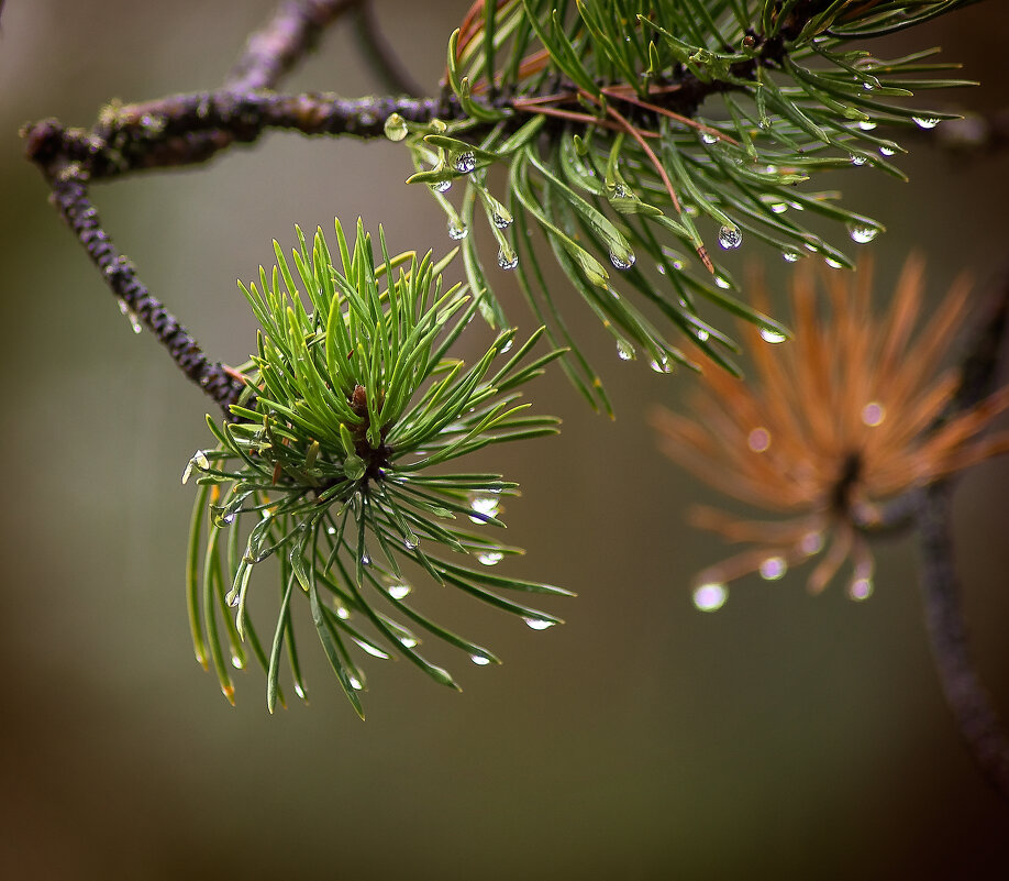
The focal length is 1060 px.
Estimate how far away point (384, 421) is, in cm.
17.7
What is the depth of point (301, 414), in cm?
17.1
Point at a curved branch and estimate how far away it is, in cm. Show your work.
Position in the image: (140, 293)
Edges: (54, 180), (230, 414)
Size in pixels = √((230 - 54)² + (414 - 180)²) = 293 px
Real size ≈ 5.0 cm
Depth = focal length × real size / size in pixels = 1060 × 5.0 / 293 = 18.1 cm
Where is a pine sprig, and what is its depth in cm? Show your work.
Position in the image: (357, 465)
Edges: (305, 693), (403, 254)
Size in pixels = √((403 - 305)² + (693 - 254)²) = 450 px
Real size ≈ 7.5 cm
Depth = focal length × real size / size in pixels = 1060 × 7.5 / 450 = 17.7 cm
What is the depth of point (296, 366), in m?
0.168
